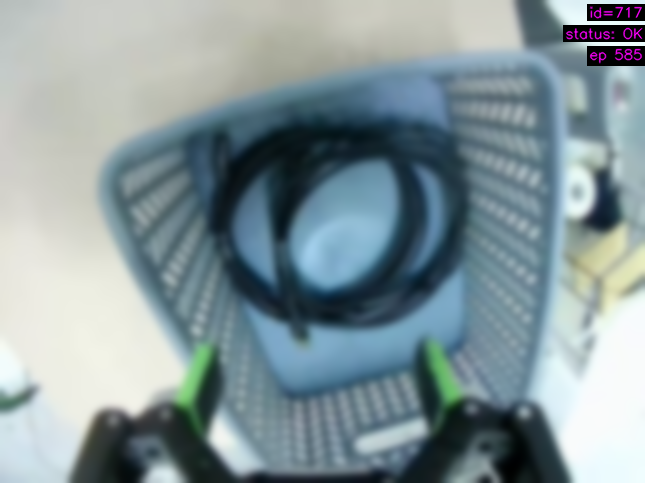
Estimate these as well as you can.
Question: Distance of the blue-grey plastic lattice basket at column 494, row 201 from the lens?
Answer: 23.6 cm or so.

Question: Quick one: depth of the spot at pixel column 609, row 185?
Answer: 130.7 cm.

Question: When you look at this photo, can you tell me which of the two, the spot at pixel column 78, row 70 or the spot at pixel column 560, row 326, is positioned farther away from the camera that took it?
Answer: The spot at pixel column 560, row 326 sits farther back.

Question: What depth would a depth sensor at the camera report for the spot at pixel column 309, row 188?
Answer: Its depth is about 24.7 cm.

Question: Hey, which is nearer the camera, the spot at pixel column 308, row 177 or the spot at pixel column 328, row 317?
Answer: Closer: the spot at pixel column 308, row 177

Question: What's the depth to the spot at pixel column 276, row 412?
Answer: That's 31.0 cm.

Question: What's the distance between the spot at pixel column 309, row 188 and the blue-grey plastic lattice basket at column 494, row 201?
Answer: It comes to 12.9 cm.

